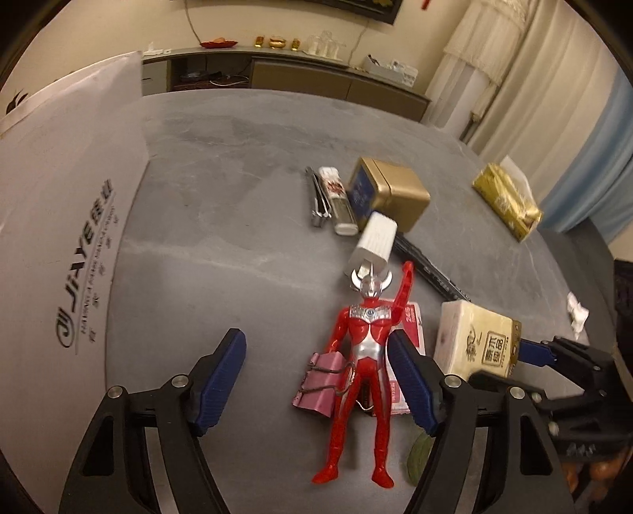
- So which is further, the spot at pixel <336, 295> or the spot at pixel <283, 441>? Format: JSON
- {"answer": "spot at pixel <336, 295>"}
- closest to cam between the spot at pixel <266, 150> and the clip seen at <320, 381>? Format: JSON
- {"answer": "clip seen at <320, 381>"}
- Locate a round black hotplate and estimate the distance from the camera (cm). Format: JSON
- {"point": null, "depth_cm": null}
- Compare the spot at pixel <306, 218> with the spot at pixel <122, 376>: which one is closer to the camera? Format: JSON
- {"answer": "spot at pixel <122, 376>"}
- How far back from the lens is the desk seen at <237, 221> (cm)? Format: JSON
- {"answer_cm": 17.1}
